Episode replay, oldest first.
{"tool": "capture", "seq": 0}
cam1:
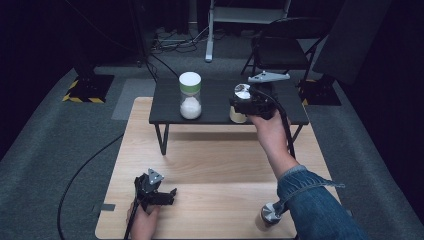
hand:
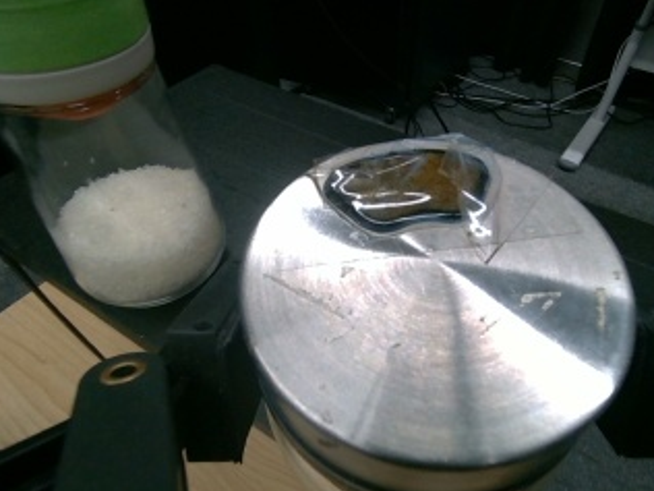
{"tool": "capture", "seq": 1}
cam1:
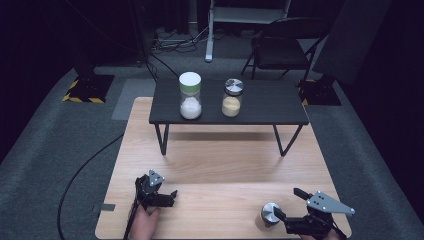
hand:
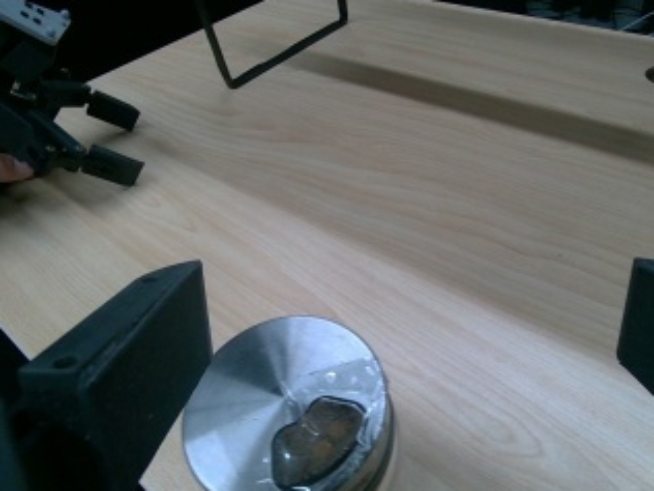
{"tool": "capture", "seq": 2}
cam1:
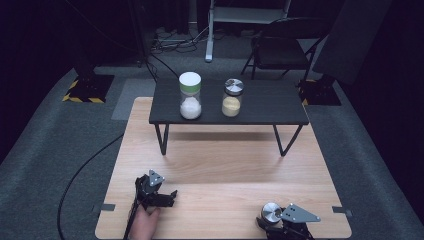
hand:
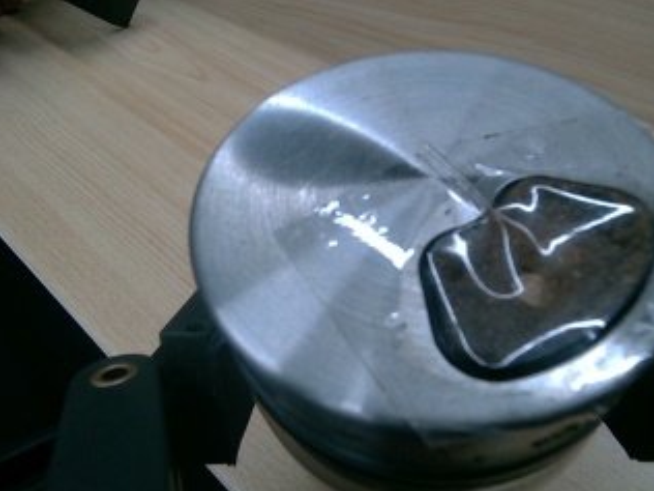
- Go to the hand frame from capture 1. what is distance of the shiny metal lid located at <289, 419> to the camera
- Roughly 10.8 centimeters.
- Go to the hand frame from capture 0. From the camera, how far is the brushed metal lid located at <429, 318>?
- Roughly 6.6 centimeters.
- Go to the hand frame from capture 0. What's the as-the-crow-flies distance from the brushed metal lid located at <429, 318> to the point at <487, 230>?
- Roughly 2.0 centimeters.
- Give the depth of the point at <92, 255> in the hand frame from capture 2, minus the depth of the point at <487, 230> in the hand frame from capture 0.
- 11.7 centimeters.
